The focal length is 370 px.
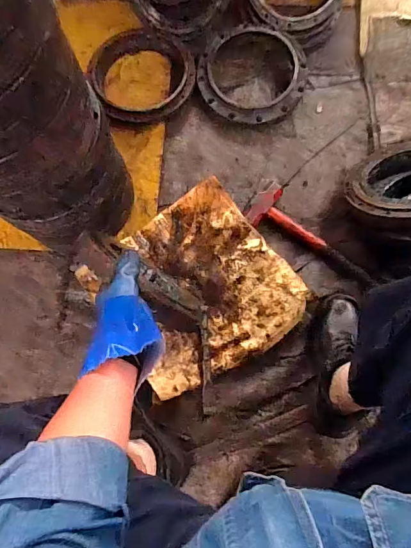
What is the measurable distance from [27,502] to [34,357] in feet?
1.741

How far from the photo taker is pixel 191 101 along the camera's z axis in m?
0.818

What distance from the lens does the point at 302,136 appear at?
82.1 centimetres

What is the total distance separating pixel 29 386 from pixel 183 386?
31.6 centimetres

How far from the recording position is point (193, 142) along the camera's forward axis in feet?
2.699

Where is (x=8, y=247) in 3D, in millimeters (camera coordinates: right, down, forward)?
(-427, -57, 799)

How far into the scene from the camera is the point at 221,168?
810 millimetres

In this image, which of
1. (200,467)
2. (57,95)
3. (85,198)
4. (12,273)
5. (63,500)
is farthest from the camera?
(12,273)

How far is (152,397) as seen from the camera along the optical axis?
2.322 feet

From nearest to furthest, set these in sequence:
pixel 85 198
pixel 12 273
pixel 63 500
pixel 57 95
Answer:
pixel 63 500, pixel 57 95, pixel 85 198, pixel 12 273

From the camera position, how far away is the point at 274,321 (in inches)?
28.11

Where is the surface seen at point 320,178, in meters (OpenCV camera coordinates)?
(0.248, -0.205, 0.798)

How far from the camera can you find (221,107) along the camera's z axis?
2.667 feet

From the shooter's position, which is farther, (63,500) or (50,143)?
(50,143)

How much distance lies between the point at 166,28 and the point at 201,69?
5.24 inches

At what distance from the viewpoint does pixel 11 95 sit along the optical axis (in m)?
0.380

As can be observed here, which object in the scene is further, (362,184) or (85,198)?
(362,184)

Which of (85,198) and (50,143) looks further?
(85,198)

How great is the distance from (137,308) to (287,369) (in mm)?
388

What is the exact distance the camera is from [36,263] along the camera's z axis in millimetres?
785

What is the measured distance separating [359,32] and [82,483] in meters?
1.022

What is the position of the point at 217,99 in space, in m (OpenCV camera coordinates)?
(0.026, -0.384, 0.812)

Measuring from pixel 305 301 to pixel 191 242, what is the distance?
0.252 m
